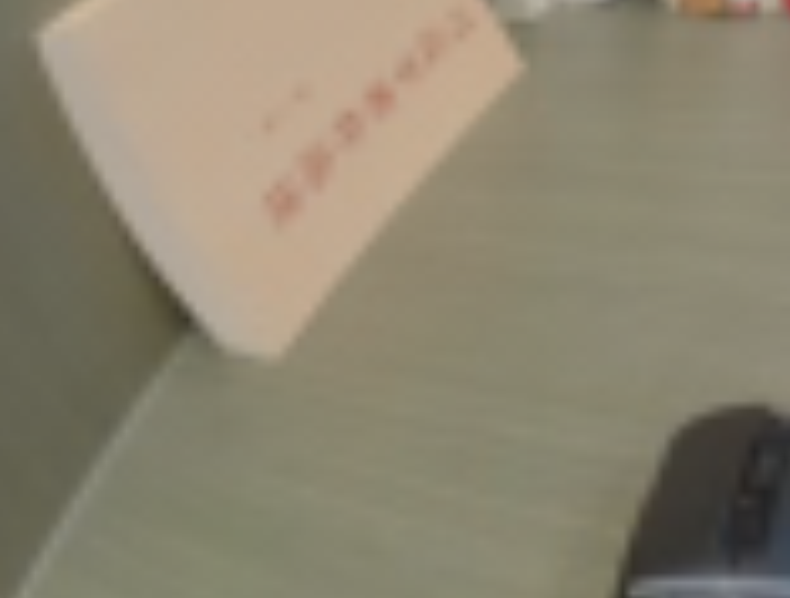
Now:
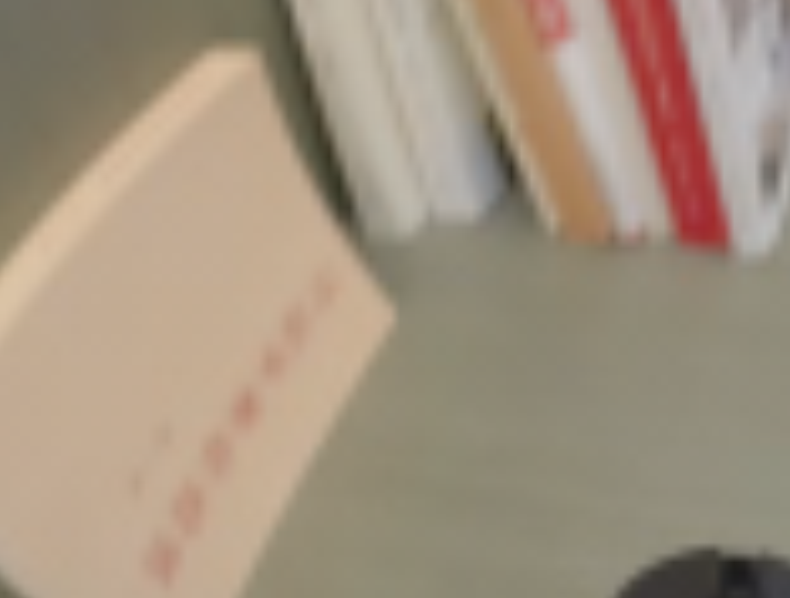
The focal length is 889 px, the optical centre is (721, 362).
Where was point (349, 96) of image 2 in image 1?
out of view
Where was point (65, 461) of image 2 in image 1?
[210, 84]
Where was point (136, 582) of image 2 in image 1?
[255, 219]
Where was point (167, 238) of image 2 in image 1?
out of view
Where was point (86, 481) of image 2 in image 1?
[225, 109]
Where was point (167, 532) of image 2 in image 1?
[293, 182]
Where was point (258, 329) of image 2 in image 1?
[399, 36]
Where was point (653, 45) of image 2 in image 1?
out of view
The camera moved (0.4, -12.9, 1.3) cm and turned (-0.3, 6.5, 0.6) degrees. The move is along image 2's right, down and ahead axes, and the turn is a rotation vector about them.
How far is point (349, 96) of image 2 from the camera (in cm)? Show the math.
Match in image 1: out of view, so can't triangulate
Depth by eye ~ 38.3 cm
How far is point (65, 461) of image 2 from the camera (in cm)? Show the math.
Match in image 1: (210, 84)
Lens distortion: too large to triangulate
Depth by eye ~ 22.9 cm
